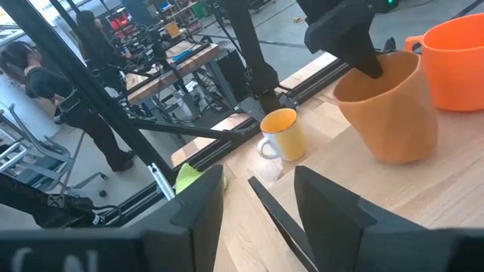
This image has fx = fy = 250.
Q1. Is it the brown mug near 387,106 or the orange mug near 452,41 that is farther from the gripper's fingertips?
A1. The orange mug.

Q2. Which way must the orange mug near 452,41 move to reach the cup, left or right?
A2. Left.

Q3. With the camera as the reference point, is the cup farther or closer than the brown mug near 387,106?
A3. Farther.

